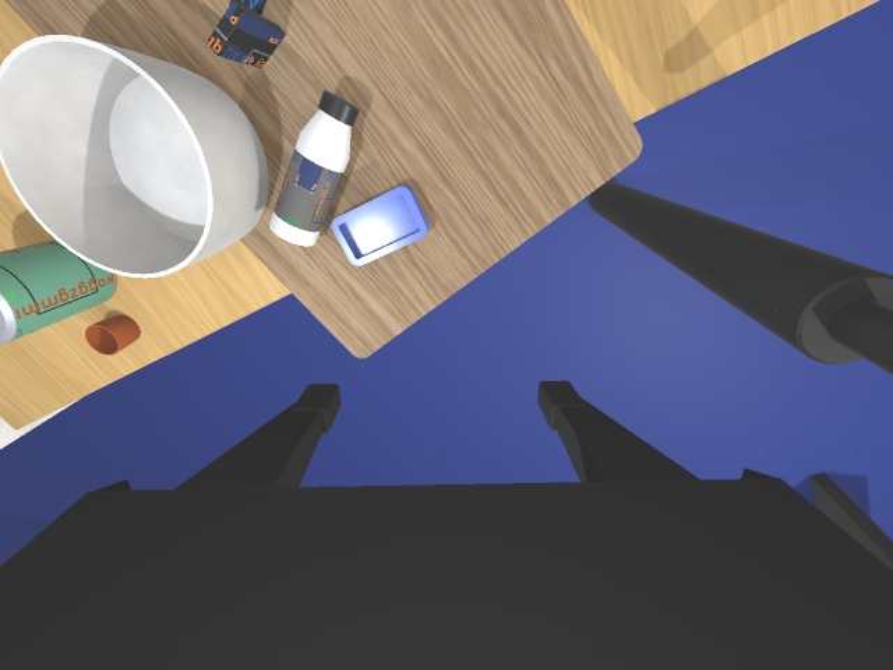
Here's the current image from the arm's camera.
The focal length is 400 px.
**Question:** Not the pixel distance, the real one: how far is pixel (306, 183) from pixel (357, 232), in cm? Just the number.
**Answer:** 6.5

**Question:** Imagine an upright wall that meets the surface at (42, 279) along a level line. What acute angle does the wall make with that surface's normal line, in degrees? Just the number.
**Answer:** 90

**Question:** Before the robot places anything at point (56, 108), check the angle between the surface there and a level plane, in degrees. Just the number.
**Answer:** 88

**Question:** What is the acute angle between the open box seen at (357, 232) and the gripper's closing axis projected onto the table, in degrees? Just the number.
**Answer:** 25

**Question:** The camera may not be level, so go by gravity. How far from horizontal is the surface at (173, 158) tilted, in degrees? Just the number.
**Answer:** 0

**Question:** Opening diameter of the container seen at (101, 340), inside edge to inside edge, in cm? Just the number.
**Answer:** 3.5

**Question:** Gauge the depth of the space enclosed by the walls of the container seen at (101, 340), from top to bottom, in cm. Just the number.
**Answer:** 2.7

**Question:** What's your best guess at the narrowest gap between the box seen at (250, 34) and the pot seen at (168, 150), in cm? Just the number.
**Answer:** 3.3

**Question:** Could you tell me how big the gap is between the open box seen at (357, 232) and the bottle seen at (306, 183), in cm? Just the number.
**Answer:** 0.7

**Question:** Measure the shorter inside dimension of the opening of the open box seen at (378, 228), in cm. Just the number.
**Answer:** 3.5

